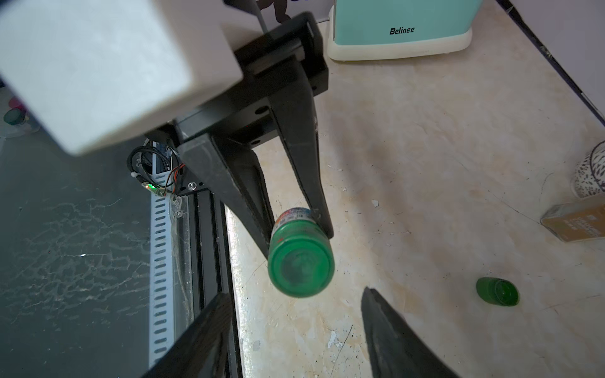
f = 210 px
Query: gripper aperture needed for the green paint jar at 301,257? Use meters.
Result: Roughly 0.030 metres
